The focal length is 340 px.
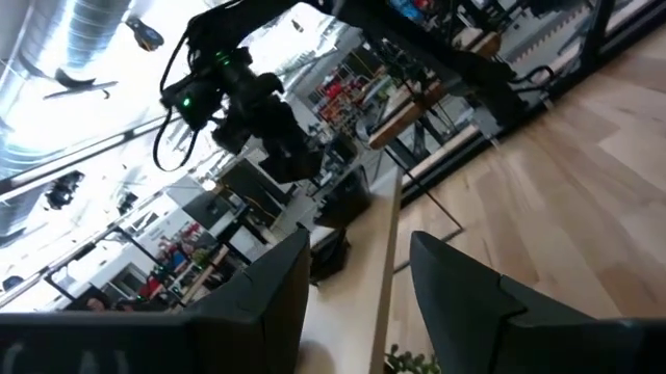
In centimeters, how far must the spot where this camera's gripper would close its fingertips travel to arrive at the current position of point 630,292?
29.4

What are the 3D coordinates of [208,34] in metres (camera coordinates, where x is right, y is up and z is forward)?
(-0.188, 0.232, 0.498)

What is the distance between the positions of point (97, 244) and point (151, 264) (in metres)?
0.57

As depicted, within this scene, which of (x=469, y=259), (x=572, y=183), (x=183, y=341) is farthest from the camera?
(x=572, y=183)

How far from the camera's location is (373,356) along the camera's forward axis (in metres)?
0.23

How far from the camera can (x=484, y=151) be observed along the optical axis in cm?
69.5

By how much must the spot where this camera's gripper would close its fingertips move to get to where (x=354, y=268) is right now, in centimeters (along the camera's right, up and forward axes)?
(1.0, -6.4, 24.9)

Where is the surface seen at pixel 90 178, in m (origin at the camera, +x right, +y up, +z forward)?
(-2.574, 0.128, 3.501)

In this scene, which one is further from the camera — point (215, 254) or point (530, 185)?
point (215, 254)

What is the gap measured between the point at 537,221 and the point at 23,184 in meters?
3.67

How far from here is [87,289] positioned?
3263mm

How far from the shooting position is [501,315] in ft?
0.20

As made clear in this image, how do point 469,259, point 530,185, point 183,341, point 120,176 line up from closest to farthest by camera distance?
point 183,341 → point 469,259 → point 530,185 → point 120,176

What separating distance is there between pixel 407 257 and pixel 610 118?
0.36 m

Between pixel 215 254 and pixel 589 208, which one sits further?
pixel 215 254

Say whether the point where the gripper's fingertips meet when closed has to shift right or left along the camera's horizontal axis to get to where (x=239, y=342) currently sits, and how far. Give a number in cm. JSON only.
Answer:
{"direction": "left", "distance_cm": 2.3}

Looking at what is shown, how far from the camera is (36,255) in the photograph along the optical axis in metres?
3.30

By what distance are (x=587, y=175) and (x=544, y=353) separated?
0.46m

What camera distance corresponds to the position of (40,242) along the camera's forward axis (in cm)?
333.4

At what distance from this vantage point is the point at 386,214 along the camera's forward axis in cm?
40.5

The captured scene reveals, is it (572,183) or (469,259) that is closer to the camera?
(469,259)

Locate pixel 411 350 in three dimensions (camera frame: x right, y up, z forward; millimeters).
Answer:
(96, -201, 421)

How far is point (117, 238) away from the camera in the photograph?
139.26 inches

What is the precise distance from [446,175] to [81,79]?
9.667 feet

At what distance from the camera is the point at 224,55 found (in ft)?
1.68

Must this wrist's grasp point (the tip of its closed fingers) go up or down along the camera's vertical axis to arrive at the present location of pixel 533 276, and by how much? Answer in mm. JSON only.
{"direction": "down", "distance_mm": 75}

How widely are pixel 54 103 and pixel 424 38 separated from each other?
3058 millimetres
